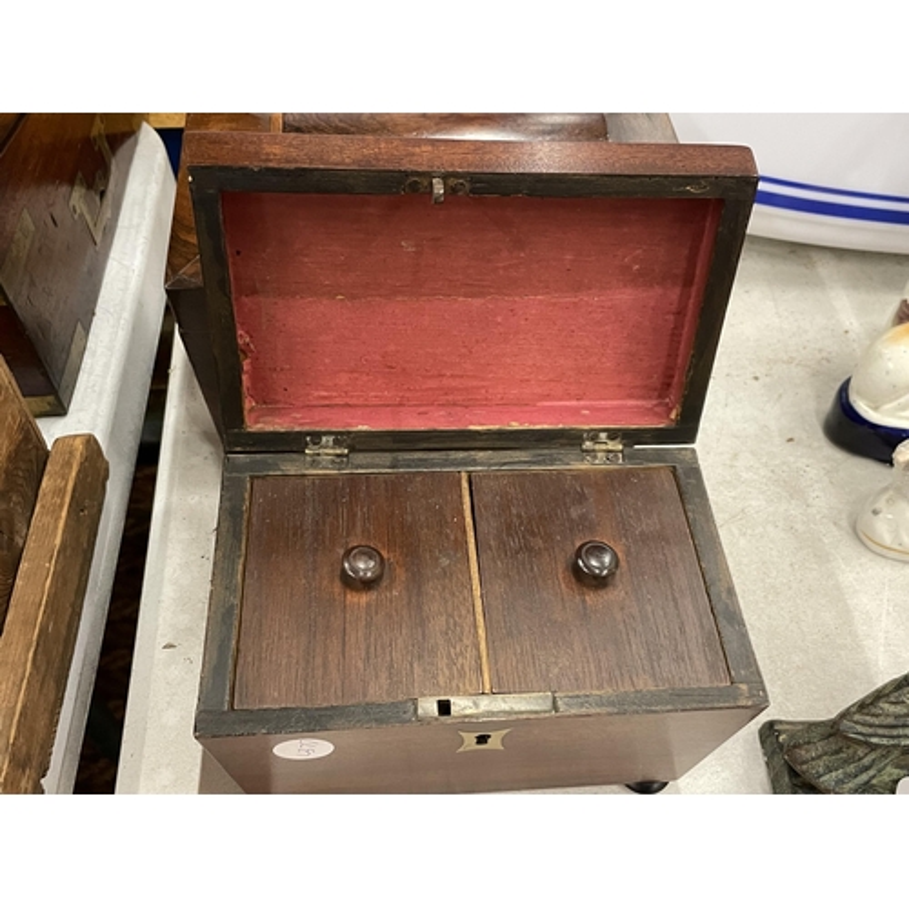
In real life, the box lid seen at (462, 286) is about 18.6 cm long.
The z-distance from the camera to the box lid seen at (462, 286) is 52.0 cm.
The open wooden box seen at (469, 460) measures 22.9 cm across.
The distance from the camera to the open wooden box seen at (469, 460) is 55.5 cm.
